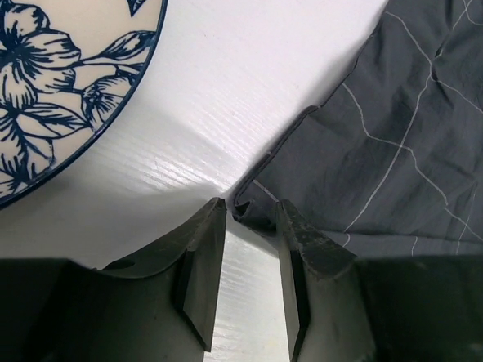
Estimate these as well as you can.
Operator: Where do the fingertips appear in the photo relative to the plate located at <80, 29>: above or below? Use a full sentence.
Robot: In the photo, the fingertips are below the plate located at <80, 29>.
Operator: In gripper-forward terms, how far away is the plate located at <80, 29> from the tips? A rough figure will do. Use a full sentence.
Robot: In the pointing direction, the distance still to close between the jaws and the plate located at <80, 29> is 3 cm.
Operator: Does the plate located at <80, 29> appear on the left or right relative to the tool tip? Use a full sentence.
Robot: To center on the plate located at <80, 29>, the arm must translate left.
